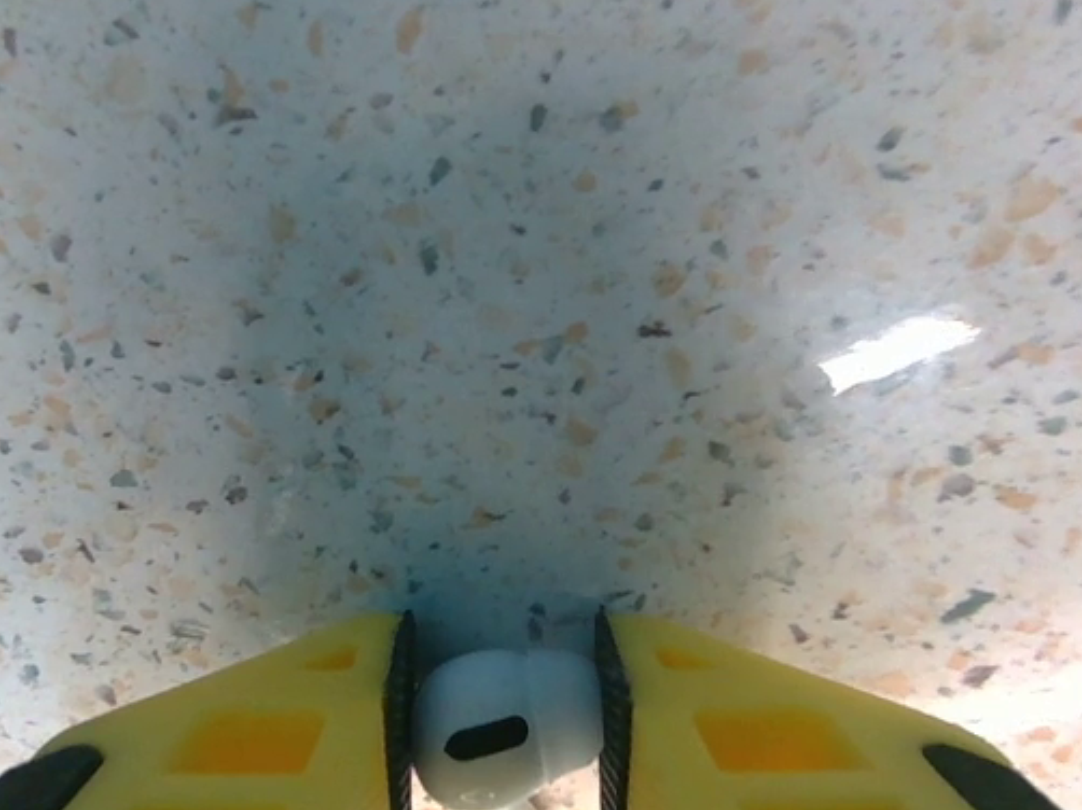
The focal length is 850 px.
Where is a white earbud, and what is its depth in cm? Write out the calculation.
Location: (492, 731)
Opposite edges: (423, 686), (583, 766)
Size in the image = sqrt((583 - 423)**2 + (766 - 686)**2) = 179 px
Actual size ~ 1.8 cm
Distance = focal length * actual size / size in the image = 850 * 1.8 / 179 = 8.5 cm
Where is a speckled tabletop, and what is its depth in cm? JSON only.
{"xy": [492, 145], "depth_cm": 7.5}
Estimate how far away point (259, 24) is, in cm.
7.3
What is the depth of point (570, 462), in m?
0.085
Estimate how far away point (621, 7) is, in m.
0.070
